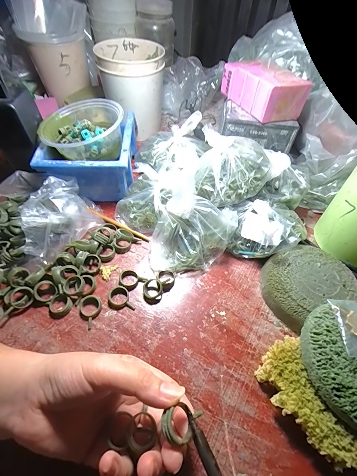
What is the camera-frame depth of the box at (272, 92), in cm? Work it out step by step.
Edges: (223, 72), (303, 107)
True size across the line of sight: about 13.9 cm
Apparent size = sqrt((303 - 223)^2 + (107 - 72)^2) = 87 px
Focal length: about 230 px
Distance from the camera = focal length * true size / apparent size = 230 * 13.9 / 87 = 36.7 cm
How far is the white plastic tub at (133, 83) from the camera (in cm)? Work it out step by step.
Edges: (138, 38), (138, 141)
True size across the line of sight: about 19.6 cm
Apparent size = 141 - 38 = 103 px
Distance from the camera = focal length * true size / apparent size = 230 * 19.6 / 103 = 43.8 cm
